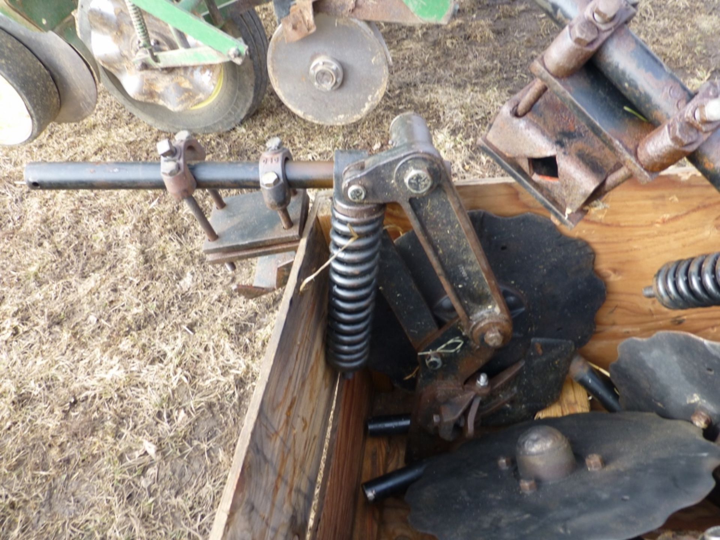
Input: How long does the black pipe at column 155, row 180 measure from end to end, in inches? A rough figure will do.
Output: 19 inches
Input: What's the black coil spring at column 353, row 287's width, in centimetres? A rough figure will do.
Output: 7 centimetres
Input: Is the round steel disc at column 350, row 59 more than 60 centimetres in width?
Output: no
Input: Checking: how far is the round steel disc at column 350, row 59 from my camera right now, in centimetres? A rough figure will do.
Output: 223 centimetres
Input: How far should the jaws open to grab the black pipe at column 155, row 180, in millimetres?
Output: 41 millimetres
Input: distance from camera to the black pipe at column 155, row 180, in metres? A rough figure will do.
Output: 1.31 metres
